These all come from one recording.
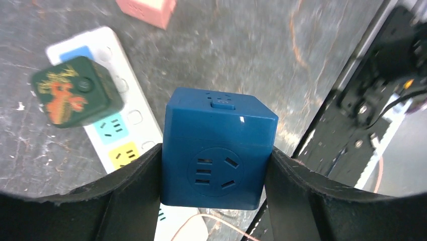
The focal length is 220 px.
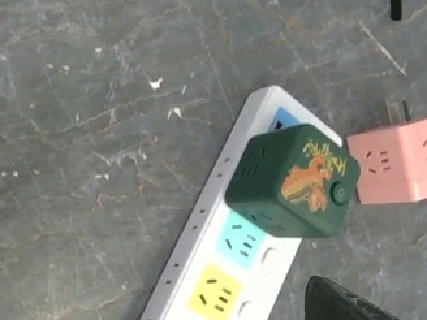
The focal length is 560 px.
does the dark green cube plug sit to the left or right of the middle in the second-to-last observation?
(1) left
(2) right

(1)

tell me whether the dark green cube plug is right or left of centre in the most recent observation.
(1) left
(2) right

(2)

